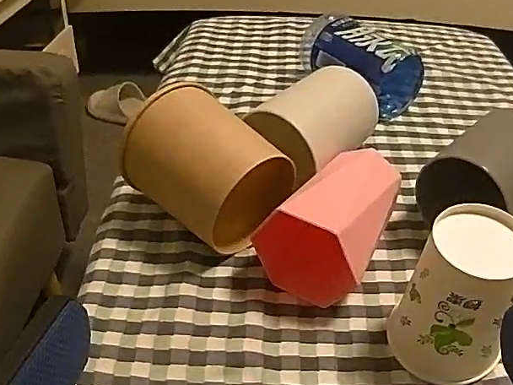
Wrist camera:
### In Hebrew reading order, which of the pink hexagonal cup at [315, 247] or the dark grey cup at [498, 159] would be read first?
the dark grey cup

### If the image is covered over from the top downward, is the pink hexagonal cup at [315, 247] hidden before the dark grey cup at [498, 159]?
no

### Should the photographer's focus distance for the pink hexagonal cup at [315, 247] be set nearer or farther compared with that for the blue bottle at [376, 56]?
nearer

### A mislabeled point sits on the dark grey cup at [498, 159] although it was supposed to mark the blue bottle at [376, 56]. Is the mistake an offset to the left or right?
right

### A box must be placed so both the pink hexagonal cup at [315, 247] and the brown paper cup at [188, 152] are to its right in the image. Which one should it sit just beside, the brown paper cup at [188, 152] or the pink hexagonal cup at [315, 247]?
the brown paper cup

